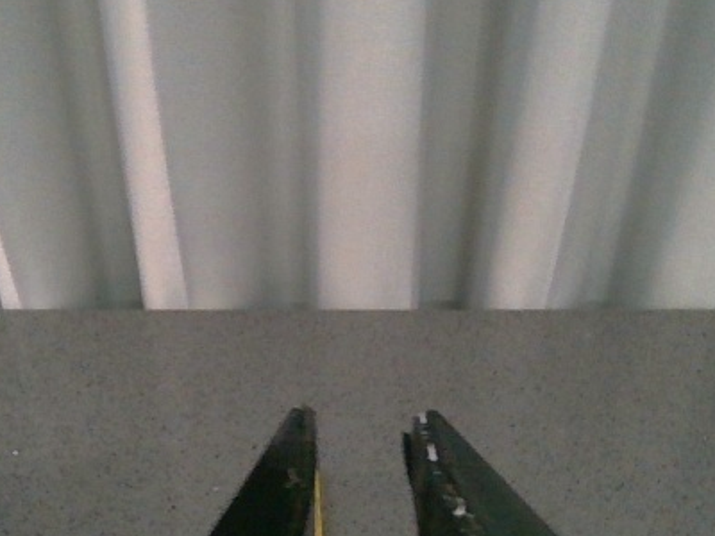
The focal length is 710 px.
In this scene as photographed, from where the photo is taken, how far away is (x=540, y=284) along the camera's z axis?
644 millimetres

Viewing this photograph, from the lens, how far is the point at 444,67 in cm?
58.2

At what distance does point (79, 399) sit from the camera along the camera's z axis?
514 mm

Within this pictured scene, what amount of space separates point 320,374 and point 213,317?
12.1cm

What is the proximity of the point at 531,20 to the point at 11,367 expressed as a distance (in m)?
0.486

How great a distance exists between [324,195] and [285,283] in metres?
0.108

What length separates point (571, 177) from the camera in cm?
59.2

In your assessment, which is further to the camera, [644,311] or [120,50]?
[644,311]

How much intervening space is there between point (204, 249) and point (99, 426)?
0.613ft

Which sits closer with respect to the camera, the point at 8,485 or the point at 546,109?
the point at 8,485

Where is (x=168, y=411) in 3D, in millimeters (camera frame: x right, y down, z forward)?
(-137, 105, 506)

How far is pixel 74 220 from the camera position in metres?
0.620

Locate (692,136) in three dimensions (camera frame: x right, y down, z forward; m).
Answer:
(0.273, -0.108, 0.608)

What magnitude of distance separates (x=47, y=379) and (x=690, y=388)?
19.34 inches

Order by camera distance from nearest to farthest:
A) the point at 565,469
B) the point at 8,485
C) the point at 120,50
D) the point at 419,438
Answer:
the point at 419,438
the point at 8,485
the point at 565,469
the point at 120,50

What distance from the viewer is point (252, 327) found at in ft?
1.984

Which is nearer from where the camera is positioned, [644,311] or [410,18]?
[410,18]

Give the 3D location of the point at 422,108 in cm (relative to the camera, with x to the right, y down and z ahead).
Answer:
(5.1, -12.8, 57.6)

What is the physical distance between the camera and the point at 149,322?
607mm

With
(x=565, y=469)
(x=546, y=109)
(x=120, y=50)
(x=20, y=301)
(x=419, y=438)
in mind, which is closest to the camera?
(x=419, y=438)

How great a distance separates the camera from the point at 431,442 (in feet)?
0.296

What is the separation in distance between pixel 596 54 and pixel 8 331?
20.64 inches

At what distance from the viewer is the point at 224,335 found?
0.595 m
